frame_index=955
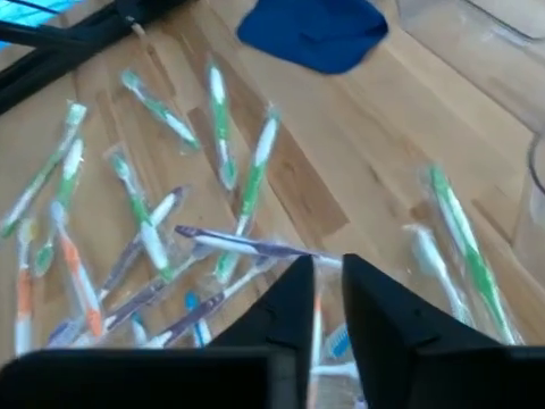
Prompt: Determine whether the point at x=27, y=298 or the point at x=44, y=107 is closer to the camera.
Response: Going with the point at x=27, y=298.

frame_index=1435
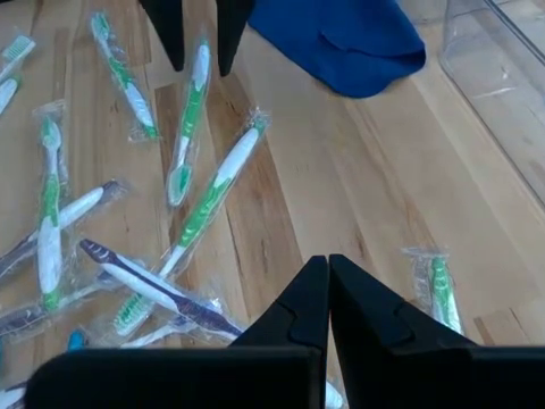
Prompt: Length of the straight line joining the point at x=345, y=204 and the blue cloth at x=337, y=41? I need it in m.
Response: Roughly 0.172 meters.

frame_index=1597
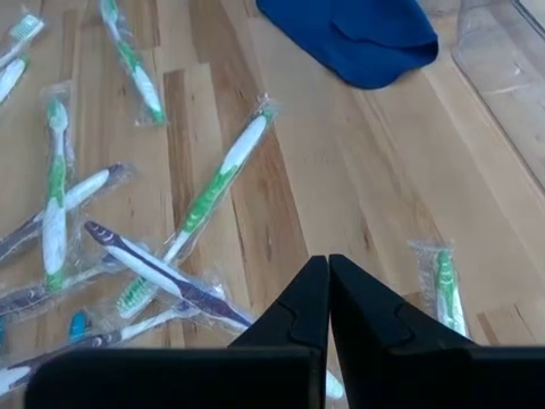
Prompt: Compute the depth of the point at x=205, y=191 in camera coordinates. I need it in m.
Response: It's about 0.265 meters away.

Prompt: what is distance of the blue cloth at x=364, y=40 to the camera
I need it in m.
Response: It's about 0.324 meters away.

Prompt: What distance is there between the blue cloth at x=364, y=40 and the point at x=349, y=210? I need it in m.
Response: It's about 0.172 meters.

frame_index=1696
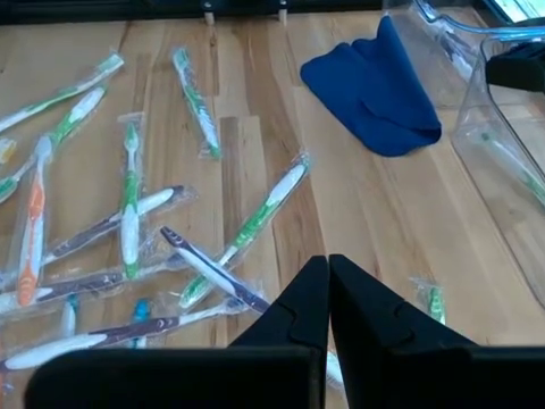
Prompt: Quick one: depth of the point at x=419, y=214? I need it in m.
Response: 0.336 meters, roughly.

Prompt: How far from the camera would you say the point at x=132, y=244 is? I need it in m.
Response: Around 0.303 meters.

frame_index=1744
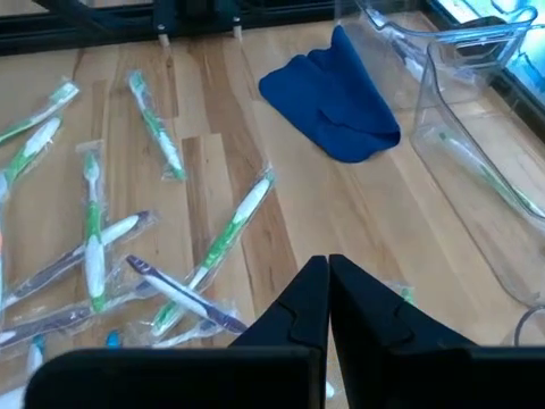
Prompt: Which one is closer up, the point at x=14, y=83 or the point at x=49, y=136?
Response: It's the point at x=49, y=136.

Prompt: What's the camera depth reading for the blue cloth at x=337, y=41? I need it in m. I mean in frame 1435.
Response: 0.337 meters.

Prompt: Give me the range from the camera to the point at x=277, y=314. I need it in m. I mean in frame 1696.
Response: Its depth is about 0.068 meters.

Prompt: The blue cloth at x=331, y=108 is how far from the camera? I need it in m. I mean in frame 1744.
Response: I'd estimate 0.440 meters.

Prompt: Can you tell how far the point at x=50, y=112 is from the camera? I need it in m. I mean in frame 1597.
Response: Depth: 0.323 meters.

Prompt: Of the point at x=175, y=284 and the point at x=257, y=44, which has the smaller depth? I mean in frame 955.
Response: The point at x=175, y=284 is in front.

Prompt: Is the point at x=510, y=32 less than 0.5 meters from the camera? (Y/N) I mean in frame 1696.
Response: Y

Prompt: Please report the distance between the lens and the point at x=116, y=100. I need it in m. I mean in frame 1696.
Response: Close to 0.435 meters.

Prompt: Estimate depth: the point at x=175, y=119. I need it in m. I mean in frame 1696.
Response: It's about 0.416 meters away.

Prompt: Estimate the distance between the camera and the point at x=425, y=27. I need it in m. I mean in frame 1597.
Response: That's 0.311 meters.

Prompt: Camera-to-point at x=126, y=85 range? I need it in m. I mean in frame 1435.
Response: Close to 0.348 meters.

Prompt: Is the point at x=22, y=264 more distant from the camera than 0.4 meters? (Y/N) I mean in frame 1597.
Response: N

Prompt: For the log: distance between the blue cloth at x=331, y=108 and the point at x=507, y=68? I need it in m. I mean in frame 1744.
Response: Looks like 0.234 meters.

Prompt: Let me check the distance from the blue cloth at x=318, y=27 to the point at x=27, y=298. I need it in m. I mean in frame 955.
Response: I'd say 0.421 meters.

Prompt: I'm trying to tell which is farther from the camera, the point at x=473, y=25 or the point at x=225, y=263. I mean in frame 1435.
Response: My answer is the point at x=473, y=25.

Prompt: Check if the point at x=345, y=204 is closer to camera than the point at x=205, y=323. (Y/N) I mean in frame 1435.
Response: N

